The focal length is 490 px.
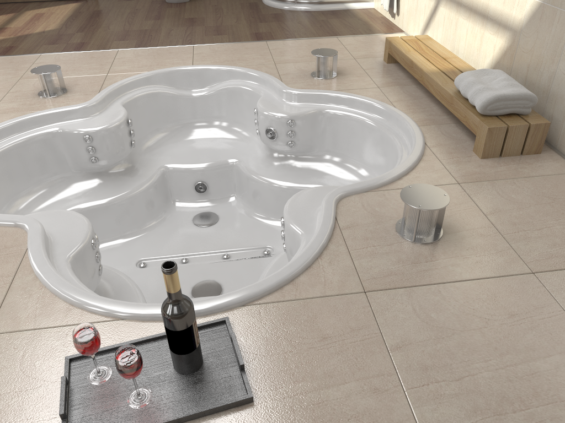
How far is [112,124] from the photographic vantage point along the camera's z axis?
2436 mm

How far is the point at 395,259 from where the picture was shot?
58.1 inches

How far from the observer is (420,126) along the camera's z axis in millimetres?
2229

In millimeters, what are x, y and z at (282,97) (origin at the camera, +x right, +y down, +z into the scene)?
(-1, -614, 2624)

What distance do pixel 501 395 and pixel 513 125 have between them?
1.18 metres

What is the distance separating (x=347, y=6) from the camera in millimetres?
4120

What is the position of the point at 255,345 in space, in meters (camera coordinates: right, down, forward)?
(-0.07, 0.33, 1.22)

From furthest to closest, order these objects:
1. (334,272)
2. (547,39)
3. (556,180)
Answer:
(547,39), (556,180), (334,272)

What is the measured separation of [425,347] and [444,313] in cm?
14

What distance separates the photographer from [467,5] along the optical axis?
2623 millimetres

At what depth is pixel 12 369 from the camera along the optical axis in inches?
46.0

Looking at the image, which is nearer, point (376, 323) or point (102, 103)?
point (376, 323)

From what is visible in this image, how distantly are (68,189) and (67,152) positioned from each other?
0.65 ft

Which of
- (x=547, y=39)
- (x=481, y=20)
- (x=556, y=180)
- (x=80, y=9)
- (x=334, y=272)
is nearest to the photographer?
(x=334, y=272)

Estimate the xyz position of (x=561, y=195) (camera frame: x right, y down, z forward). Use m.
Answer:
(1.00, -0.06, 1.74)

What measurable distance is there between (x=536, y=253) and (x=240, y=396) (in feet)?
3.25

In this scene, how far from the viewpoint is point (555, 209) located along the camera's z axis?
167 centimetres

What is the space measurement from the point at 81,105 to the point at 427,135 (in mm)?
1683

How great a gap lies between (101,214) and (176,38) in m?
1.60

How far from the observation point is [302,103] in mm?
2581

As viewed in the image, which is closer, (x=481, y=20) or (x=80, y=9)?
(x=481, y=20)

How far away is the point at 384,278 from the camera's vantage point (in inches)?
55.2

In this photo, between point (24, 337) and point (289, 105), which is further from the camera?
point (289, 105)
